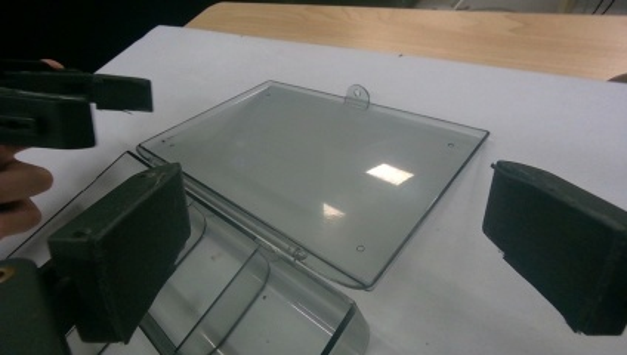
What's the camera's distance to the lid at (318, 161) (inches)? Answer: 8 in
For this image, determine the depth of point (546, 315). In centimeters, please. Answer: 13 cm
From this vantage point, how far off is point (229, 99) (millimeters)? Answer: 292 mm
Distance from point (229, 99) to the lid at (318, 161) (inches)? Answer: 5 in
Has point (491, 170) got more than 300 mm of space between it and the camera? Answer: nope
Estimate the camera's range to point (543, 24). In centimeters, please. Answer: 26 cm
